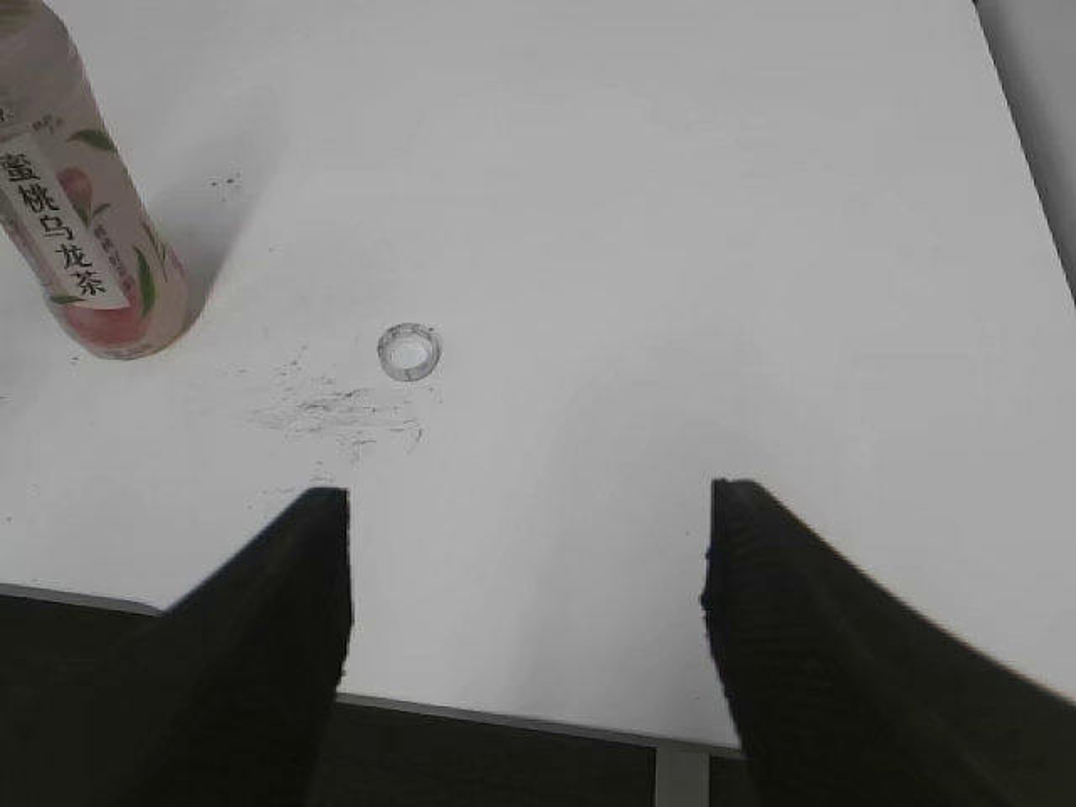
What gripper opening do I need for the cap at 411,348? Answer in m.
roughly 0.034 m
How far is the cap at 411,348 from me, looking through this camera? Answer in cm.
It's 43.7 cm away.
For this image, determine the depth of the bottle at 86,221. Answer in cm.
36.3 cm, roughly.
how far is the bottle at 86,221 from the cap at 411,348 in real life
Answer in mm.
158 mm or so.
